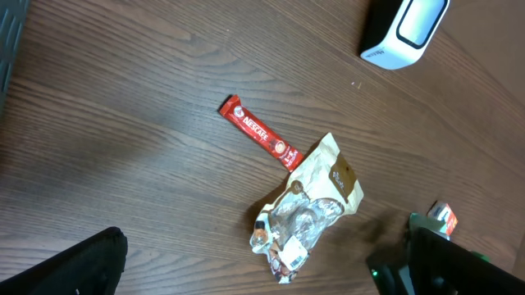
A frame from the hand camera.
I'm wondering whether the white label located at (294, 253) is less wide than 0.02 m.

no

